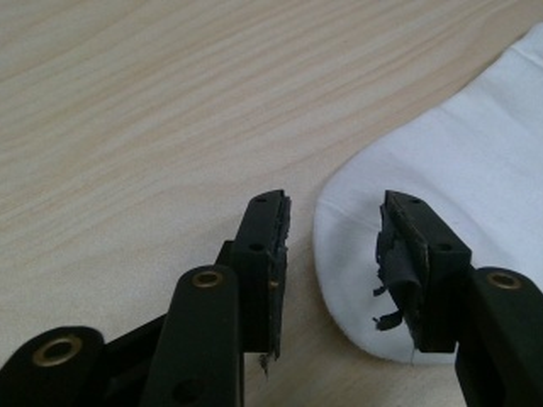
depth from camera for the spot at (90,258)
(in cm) 11.6 cm, roughly.
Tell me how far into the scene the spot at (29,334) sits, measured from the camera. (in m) Somewhere near 0.107 m.
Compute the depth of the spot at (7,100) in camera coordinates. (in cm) That's 14.4 cm.
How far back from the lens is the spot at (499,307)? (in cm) Approximately 5.7 cm.
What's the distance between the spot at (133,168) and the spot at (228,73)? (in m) Roughly 0.055 m.
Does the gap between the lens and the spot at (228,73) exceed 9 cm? Yes
